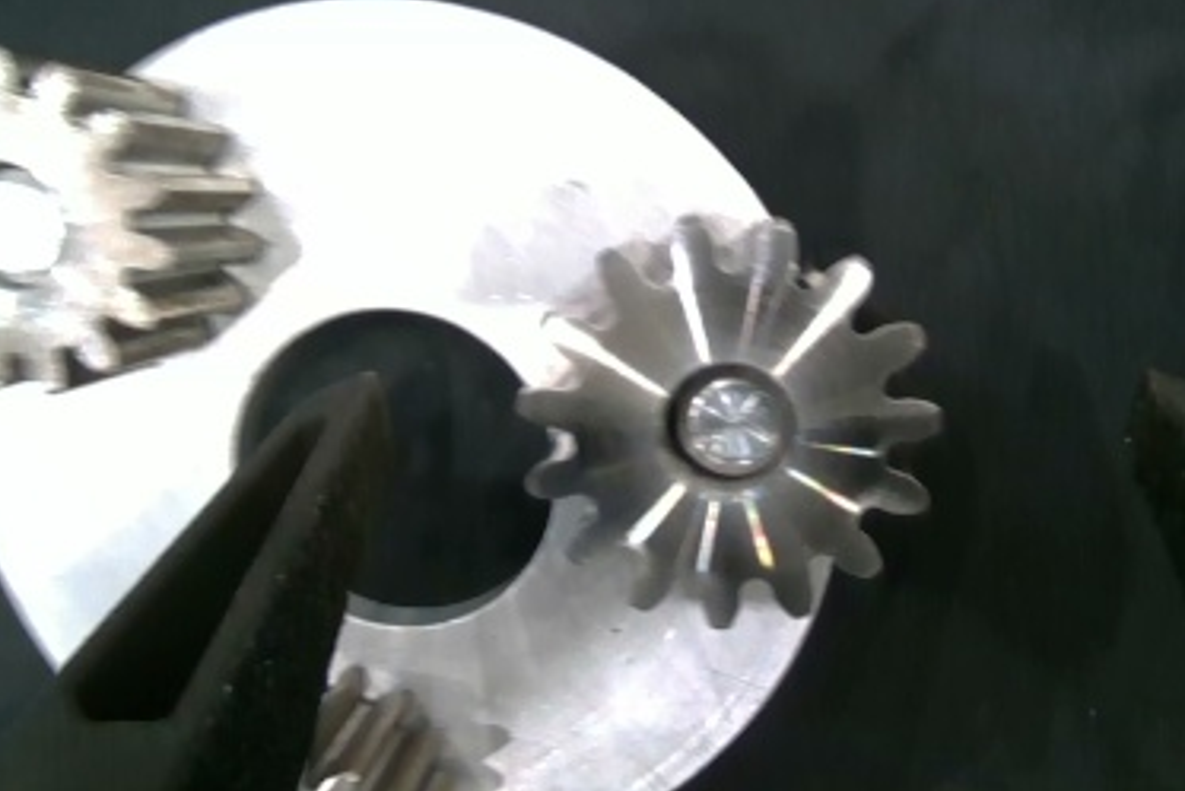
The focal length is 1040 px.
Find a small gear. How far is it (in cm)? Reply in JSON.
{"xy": [58, 239], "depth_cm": 12.7}
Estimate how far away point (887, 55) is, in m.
0.147
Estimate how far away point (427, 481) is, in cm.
16.5
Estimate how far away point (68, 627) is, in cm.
16.9
